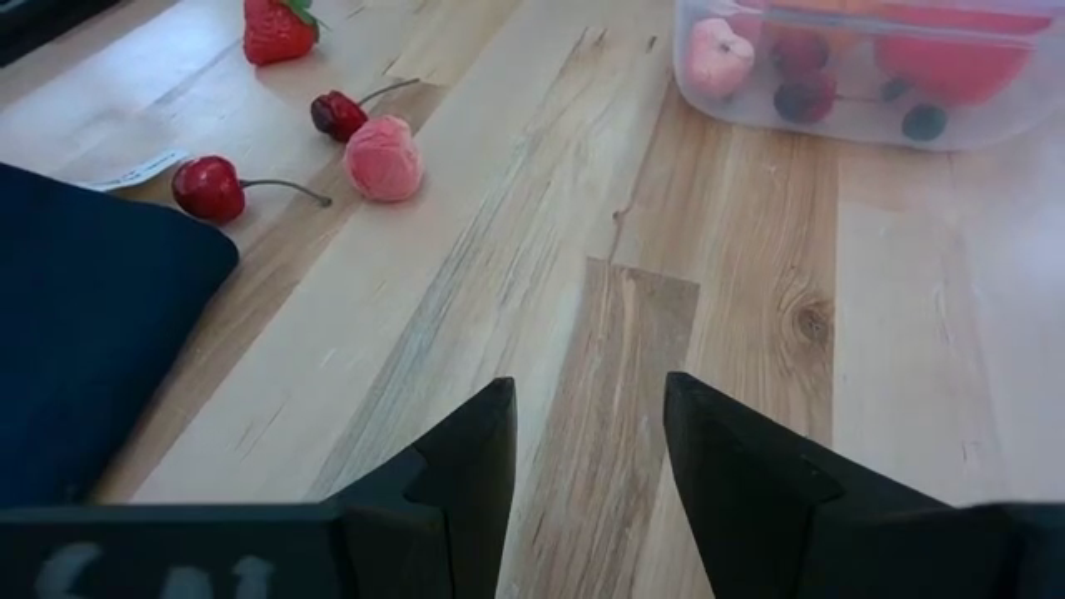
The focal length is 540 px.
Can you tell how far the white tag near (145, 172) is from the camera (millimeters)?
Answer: Looking through the camera, the white tag near (145, 172) is about 209mm away.
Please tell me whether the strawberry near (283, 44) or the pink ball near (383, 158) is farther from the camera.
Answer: Of the pair the strawberry near (283, 44) and the pink ball near (383, 158), the one farther out is the strawberry.
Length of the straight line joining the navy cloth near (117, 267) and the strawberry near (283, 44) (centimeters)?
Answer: Between the navy cloth near (117, 267) and the strawberry near (283, 44), the distance is 15.1cm.
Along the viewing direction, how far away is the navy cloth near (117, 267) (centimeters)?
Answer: The depth of the navy cloth near (117, 267) is 16.7cm.
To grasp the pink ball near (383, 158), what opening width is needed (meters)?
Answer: The pink ball near (383, 158) is approximately 0.027m in width.
